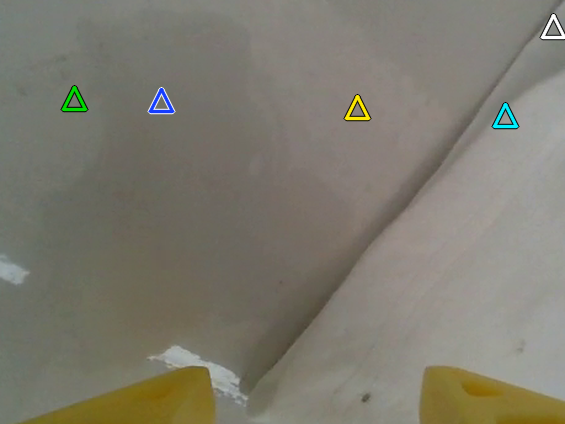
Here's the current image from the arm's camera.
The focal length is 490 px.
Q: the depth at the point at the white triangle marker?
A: 10.5 centimeters
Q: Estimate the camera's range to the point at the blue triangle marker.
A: 9.2 centimeters
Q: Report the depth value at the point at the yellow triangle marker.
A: 10.0 centimeters
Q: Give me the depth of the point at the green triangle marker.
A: 8.9 centimeters
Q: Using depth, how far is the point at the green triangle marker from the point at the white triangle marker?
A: 10.2 centimeters
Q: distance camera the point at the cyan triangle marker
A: 10.8 centimeters
